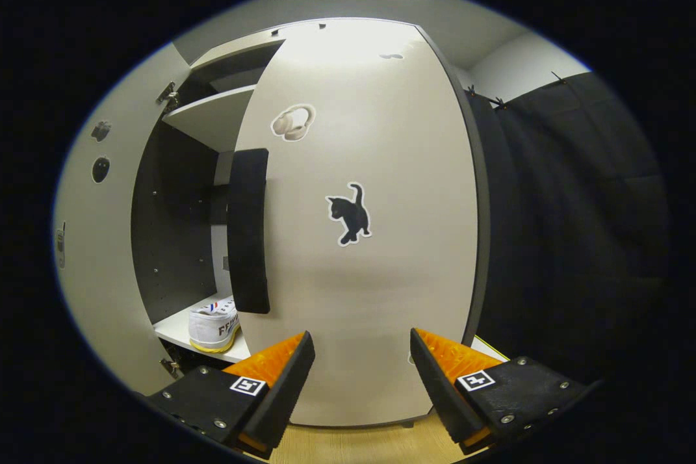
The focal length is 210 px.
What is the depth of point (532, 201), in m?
0.644
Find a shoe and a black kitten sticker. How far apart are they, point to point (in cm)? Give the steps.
Shoe: pixel (213, 318), depth ≈ 19.7 cm
Black kitten sticker: pixel (348, 211), depth ≈ 17.7 cm
Offset in the image plane ≈ 22.7 cm
Depth offset = 19.7 − 17.7 = 2.0 cm
Distance = √(offset in the image plane² + depth offset²) = √(22.7² + 2.0²) = 22.8 cm
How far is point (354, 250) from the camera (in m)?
0.179
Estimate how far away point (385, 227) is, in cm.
18.0
